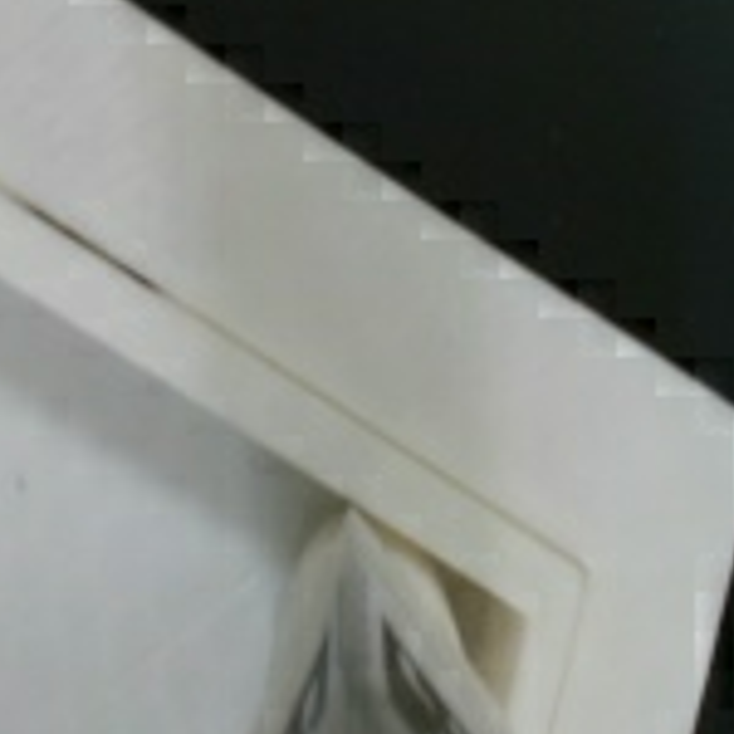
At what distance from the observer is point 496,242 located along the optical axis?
143 mm

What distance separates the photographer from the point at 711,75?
14.3 centimetres

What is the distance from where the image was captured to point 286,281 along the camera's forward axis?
0.376ft

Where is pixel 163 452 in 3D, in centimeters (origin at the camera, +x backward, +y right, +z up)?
(-13.9, -3.7, -0.9)

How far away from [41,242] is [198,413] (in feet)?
0.12

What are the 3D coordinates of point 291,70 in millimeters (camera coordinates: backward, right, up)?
(-141, -14, 30)

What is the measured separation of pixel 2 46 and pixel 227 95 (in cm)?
3.3

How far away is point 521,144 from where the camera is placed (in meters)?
0.14

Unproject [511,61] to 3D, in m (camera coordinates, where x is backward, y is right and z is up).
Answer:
(-0.142, 0.026, 0.031)

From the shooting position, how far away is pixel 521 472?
0.382ft

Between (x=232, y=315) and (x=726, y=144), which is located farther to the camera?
(x=726, y=144)

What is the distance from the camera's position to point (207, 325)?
114mm

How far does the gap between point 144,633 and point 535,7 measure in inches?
3.77

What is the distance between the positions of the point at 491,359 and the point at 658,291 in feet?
0.15

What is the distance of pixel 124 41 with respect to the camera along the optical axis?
0.11m

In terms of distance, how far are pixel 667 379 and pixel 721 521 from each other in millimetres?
15

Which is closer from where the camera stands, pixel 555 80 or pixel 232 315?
pixel 232 315

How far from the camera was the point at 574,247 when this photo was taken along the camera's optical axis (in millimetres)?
143

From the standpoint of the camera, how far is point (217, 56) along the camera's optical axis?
0.461 ft
